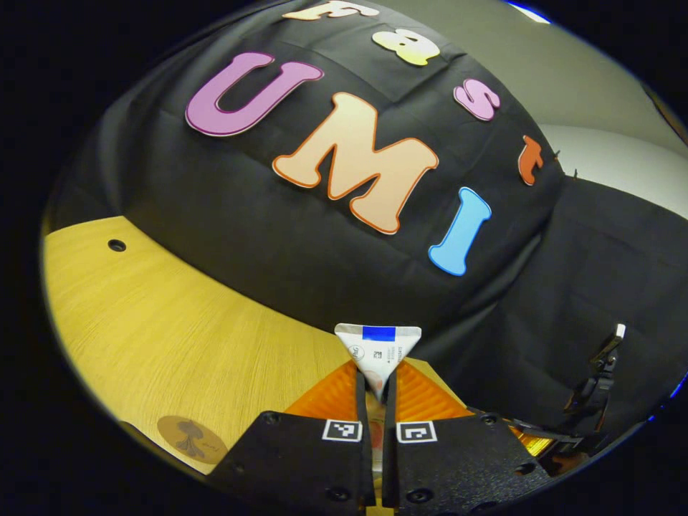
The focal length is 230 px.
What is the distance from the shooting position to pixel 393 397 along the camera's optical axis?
0.285ft

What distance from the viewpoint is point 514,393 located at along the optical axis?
46.4 centimetres

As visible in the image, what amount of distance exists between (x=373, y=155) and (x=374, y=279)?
0.356 m

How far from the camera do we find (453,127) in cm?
51.0

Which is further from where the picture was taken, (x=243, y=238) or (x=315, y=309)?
(x=315, y=309)

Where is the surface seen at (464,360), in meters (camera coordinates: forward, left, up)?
(0.716, -0.450, -0.456)

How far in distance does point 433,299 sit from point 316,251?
1.265 feet

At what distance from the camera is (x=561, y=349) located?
1.308 ft

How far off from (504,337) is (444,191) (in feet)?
1.956

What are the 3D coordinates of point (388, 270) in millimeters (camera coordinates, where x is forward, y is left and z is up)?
(590, -116, -37)

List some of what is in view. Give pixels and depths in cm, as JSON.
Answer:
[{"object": "toothpaste", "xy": [378, 351], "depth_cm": 11.5}]

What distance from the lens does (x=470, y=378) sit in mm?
655

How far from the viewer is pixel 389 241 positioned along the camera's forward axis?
0.571 meters

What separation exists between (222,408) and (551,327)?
831 mm

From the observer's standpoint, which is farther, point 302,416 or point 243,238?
point 243,238

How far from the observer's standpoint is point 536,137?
1.835 ft

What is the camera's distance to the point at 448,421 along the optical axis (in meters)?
0.058

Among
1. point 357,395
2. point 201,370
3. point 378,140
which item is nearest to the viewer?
point 357,395
